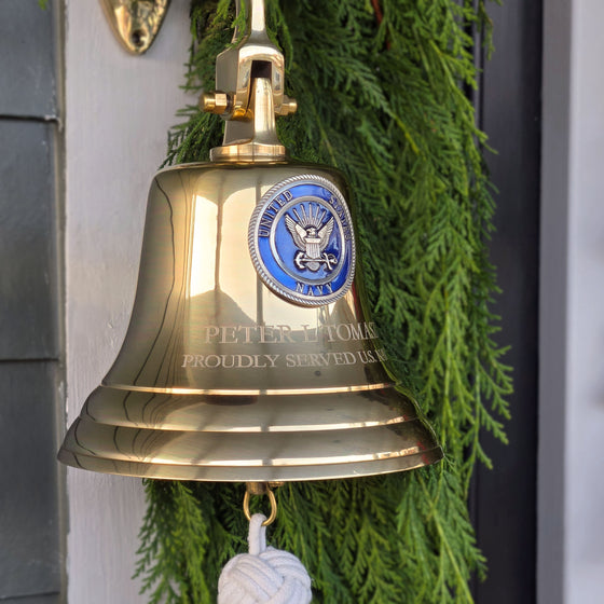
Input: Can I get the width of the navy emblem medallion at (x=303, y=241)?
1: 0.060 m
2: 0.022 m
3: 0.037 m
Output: 1
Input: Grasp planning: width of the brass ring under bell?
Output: 0.019 m
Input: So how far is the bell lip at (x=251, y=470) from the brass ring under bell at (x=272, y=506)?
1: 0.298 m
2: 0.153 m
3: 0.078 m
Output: 3
